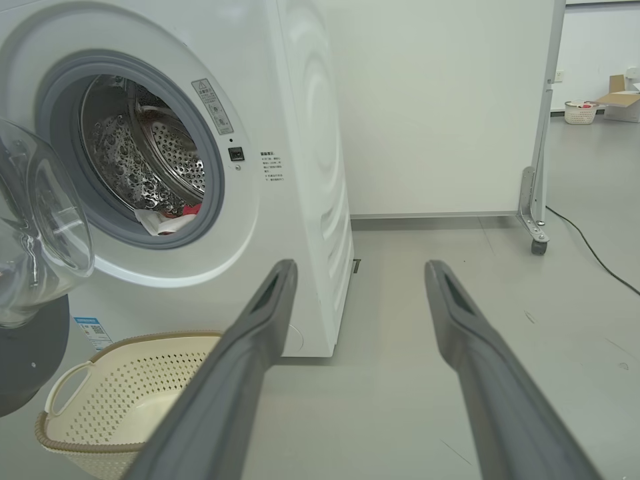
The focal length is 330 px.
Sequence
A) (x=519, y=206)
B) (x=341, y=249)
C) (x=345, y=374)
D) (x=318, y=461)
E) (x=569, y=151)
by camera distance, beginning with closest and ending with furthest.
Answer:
(x=318, y=461) → (x=345, y=374) → (x=341, y=249) → (x=519, y=206) → (x=569, y=151)

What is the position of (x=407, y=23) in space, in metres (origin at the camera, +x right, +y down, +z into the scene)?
(0.238, -0.583, 0.916)

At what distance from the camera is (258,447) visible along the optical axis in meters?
0.573

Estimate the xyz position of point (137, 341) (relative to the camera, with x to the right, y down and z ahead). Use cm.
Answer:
(-35.5, 19.9, 66.2)

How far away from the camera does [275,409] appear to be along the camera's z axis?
2.105 feet

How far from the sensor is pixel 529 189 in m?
1.077

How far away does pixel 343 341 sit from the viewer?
30.99 inches

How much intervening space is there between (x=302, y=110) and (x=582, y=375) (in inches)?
28.89

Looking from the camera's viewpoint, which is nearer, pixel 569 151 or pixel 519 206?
pixel 519 206

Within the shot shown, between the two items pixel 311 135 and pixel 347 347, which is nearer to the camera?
pixel 311 135

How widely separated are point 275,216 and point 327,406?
0.381 m

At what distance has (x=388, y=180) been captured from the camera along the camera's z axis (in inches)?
45.17

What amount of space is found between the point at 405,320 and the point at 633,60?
331.0 cm

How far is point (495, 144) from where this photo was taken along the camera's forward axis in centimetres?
102.5

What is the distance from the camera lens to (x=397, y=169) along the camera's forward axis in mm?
1121

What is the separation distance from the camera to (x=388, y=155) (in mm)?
1103

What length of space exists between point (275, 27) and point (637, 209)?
4.956ft

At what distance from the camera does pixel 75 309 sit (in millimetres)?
736

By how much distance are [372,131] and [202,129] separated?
0.677 metres

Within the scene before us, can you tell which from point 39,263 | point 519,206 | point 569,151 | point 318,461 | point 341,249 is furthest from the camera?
point 569,151

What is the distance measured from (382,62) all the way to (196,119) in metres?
0.672

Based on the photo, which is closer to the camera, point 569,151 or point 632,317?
point 632,317

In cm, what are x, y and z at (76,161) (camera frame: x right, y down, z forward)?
(-42.7, -13.8, 62.5)
